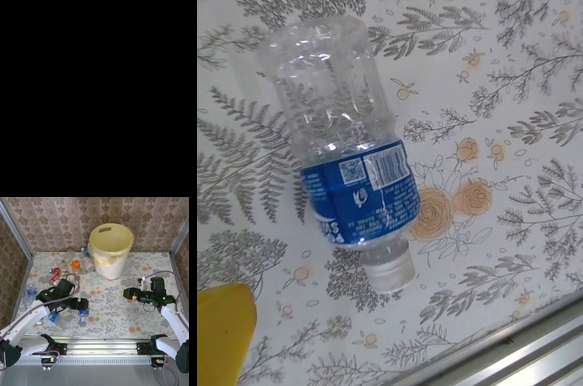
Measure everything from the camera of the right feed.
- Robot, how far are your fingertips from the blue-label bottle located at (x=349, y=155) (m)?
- about 0.110 m
